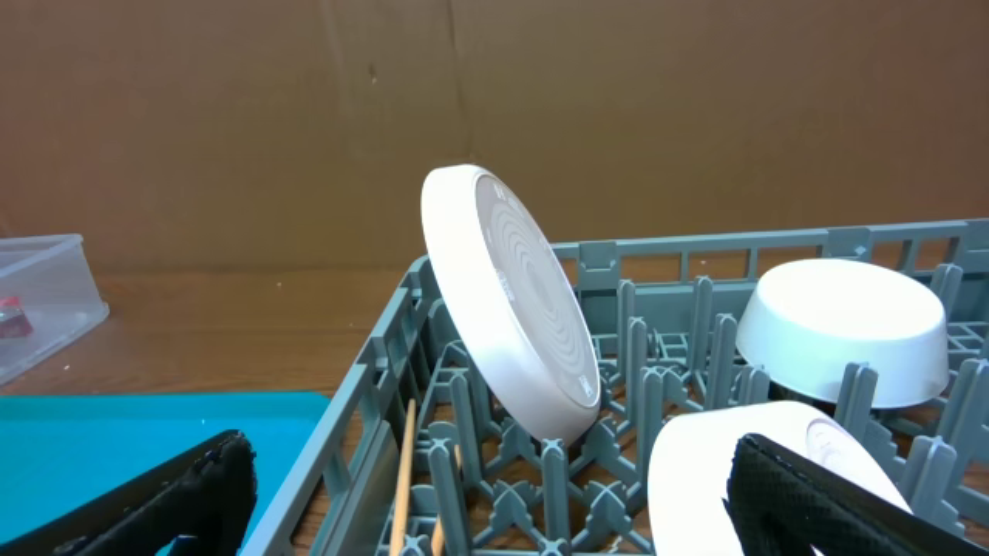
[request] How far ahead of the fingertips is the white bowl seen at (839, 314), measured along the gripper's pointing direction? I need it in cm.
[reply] Still 18.5 centimeters.
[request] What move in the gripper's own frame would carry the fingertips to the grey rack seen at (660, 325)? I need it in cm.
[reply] The fingertips will meet the grey rack seen at (660, 325) after a gripper-frame move of 14.1 centimeters to the right, 14.1 centimeters down and 29.6 centimeters forward.
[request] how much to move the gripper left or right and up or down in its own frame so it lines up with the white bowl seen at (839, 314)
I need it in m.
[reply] The in-plane displacement from the gripper axis to the white bowl seen at (839, 314) amounts to 0.203 meters to the right and 0.070 meters down.
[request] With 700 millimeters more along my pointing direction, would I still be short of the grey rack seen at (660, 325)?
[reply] No
